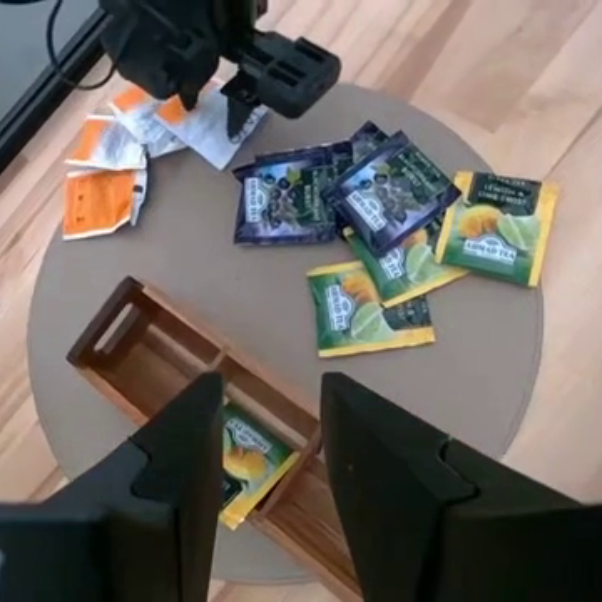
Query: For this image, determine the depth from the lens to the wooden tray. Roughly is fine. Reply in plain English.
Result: The camera is 0.40m from the wooden tray.
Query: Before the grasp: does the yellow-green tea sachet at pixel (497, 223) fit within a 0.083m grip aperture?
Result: yes
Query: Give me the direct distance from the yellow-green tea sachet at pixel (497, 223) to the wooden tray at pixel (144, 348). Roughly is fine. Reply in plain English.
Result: I'd say 0.26m.
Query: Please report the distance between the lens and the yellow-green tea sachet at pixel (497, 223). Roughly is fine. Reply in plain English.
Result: The depth is 0.36m.
